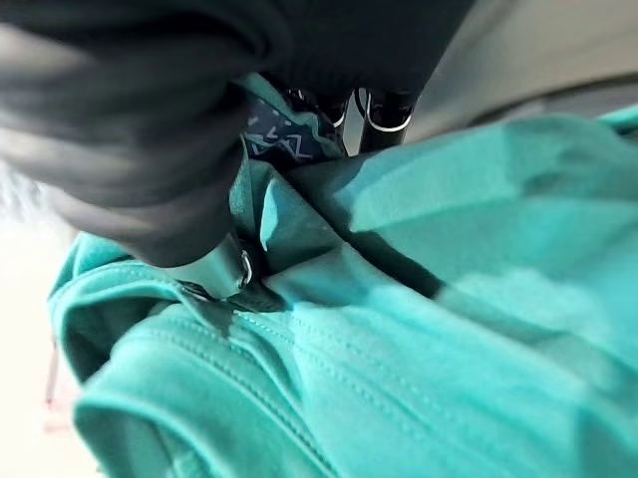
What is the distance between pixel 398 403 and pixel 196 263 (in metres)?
0.061

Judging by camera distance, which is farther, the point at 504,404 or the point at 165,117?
the point at 504,404

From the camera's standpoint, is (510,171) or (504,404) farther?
(510,171)

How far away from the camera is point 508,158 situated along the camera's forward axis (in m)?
0.102

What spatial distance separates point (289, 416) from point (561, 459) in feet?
0.225

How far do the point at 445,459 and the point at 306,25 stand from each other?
9.7 centimetres

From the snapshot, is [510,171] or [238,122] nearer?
[238,122]

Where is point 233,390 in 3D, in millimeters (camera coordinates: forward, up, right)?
(79, -35, -18)

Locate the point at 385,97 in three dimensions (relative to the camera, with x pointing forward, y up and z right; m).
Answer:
(0.123, 0.062, 0.032)

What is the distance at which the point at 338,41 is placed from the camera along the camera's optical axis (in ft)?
0.228

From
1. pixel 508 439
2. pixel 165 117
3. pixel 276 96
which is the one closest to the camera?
pixel 165 117

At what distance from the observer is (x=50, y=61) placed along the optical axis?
0.126ft

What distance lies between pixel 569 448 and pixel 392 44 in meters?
0.108

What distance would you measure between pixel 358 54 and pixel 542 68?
206mm

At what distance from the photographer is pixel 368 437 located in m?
0.071

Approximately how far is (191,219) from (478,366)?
3.10 inches

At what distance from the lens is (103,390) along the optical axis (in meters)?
0.081

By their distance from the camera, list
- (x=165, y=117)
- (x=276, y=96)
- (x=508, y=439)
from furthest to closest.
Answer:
(x=276, y=96) → (x=508, y=439) → (x=165, y=117)

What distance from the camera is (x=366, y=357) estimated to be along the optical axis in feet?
0.262

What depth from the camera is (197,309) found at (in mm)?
87

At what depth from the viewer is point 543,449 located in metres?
0.073

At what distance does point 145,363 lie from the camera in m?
0.082

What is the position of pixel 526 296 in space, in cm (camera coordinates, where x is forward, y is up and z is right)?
(9.9, -1.3, 7.1)
